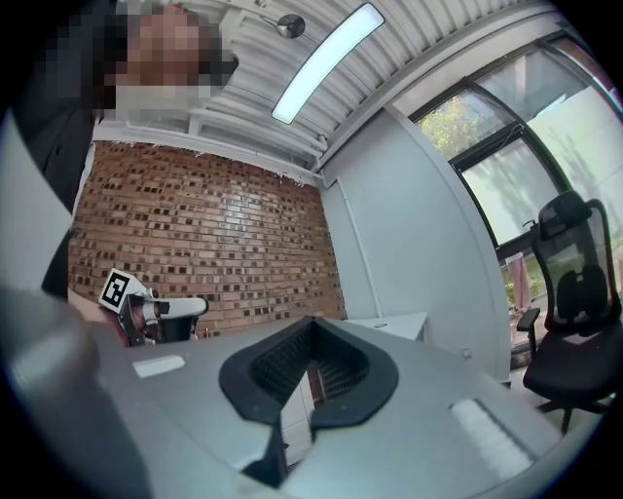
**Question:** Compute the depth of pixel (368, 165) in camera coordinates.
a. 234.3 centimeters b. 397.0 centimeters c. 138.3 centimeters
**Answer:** c

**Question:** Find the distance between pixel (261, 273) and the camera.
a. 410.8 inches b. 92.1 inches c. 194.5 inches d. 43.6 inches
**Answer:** d

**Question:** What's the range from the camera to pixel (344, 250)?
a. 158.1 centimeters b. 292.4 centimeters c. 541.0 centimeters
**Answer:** a

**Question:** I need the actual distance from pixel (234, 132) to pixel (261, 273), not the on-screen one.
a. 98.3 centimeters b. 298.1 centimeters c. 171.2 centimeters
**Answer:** c

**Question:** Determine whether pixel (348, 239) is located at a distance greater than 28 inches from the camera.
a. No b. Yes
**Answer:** b

